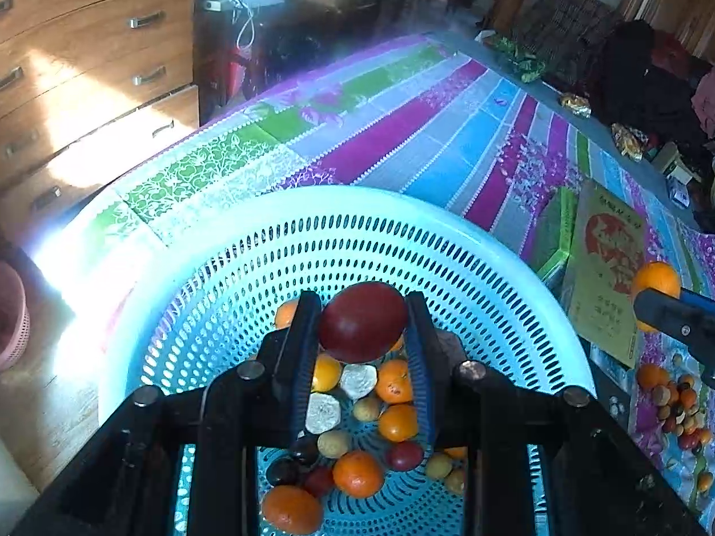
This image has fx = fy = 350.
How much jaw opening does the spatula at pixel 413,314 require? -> Spatula not visible
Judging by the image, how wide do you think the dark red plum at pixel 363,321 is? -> 2.6 cm
